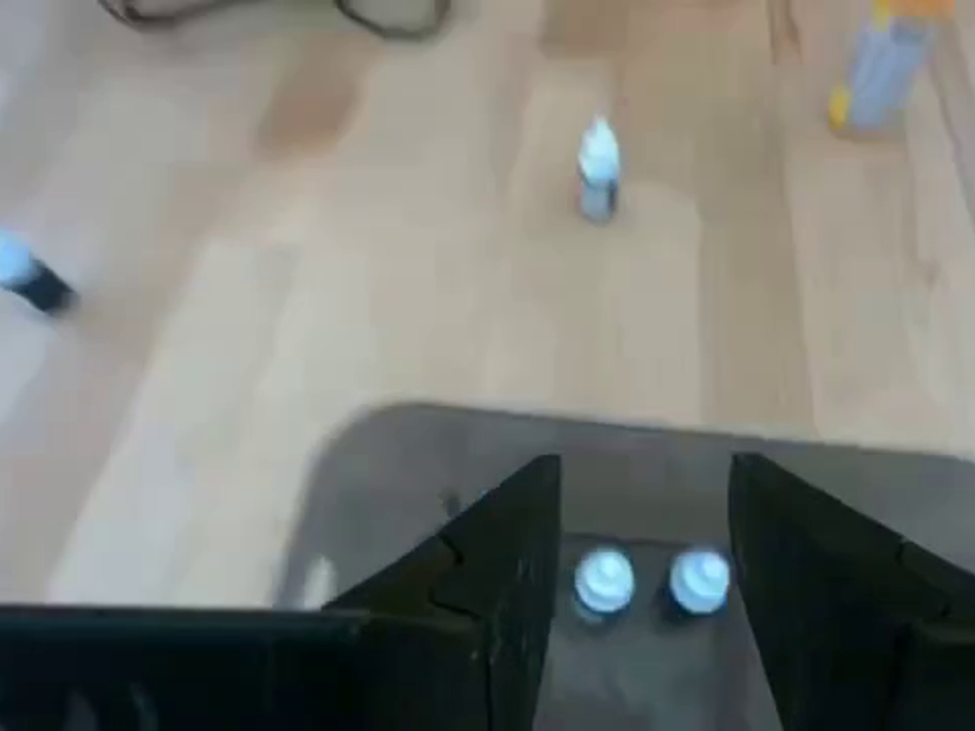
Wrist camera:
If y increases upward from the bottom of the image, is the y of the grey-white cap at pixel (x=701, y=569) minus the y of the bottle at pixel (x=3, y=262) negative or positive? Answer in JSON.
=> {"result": "negative"}
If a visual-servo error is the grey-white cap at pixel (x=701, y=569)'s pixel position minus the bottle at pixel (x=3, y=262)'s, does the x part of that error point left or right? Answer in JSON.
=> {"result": "right"}
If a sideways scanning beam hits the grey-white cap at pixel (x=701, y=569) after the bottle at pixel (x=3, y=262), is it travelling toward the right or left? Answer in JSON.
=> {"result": "right"}
